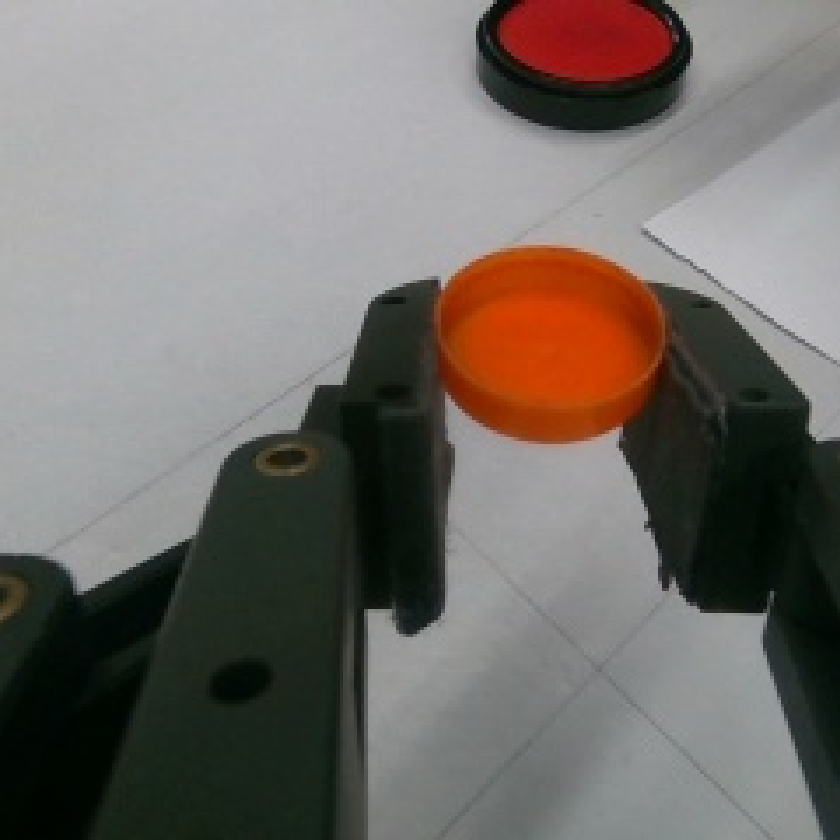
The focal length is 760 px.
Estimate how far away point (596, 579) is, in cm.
15.4
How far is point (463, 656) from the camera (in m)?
0.144
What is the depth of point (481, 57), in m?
0.238
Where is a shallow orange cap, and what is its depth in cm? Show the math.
Position in the image: (551, 330)
Edge pixels: (439, 344), (663, 344)
Span in pixels = 663 - 439 = 224 px
Real span ≈ 2.5 cm
Depth = focal length × real span / span in pixels = 760 × 2.5 / 224 = 8.5 cm
